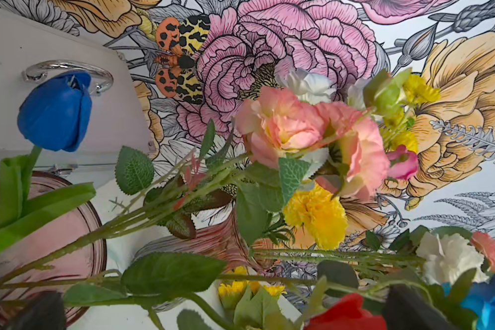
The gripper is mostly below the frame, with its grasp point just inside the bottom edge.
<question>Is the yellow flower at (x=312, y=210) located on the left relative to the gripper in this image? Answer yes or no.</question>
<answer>no</answer>
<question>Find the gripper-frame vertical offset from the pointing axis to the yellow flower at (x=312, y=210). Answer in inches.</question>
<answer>down: 5.3 inches</answer>
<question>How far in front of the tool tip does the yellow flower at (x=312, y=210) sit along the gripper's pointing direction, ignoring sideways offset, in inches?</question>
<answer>roughly 7.6 inches</answer>
